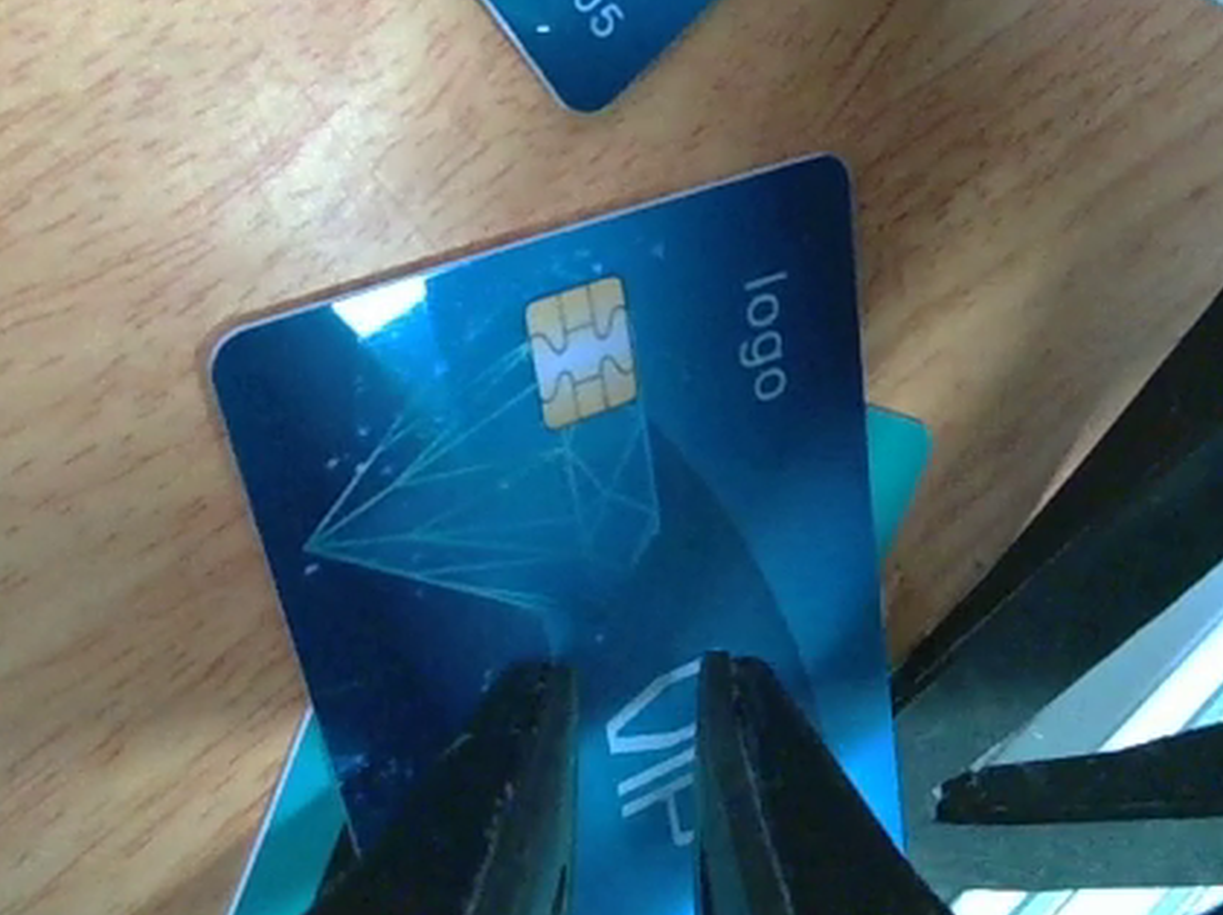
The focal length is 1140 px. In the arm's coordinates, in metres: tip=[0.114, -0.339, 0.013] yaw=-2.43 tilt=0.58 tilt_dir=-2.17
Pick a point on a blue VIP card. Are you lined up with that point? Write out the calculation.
Blue VIP card: at (573, 442)
Going straight down, the gripper lands at: (602, 685)
Gap right in the image ≈ -0.002 m
Gap up in the image ≈ 0.024 m
Image right, in the arm's axes = (cos(yaw), sin(yaw)) = (cos(-2.43), sin(-2.43)) = (-0.757, -0.653)
Image up, in the arm's axes = (-sin(yaw), cos(yaw)) = (0.653, -0.757)
Move = gap right * image right + gap up * image up = -0.002 * (-0.757, -0.653) + 0.024 * (0.653, -0.757) = (0.017, -0.017) m
Goal = tip + move = (0.114, -0.339) + (0.017, -0.017) = (0.131, -0.356) m
Length of the move = sqrt(0.017^2 + (-0.017)^2) = 0.024 m
Lined up (within 0.02 m)? 0.024 >= 0.02, so no
